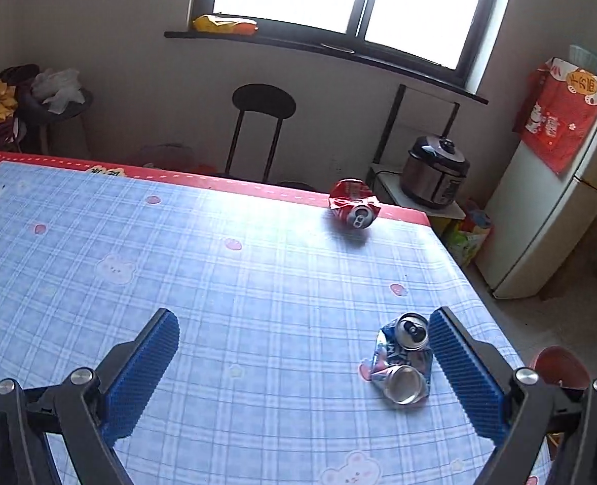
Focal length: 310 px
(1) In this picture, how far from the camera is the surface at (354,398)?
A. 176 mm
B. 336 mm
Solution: B
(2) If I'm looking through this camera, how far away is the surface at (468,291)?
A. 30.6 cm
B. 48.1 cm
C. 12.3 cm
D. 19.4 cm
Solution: B
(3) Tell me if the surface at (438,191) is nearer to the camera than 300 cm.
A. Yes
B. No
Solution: A
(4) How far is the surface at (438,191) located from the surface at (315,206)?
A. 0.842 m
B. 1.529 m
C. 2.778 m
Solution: A
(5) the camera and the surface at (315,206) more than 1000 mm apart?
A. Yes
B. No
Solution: B
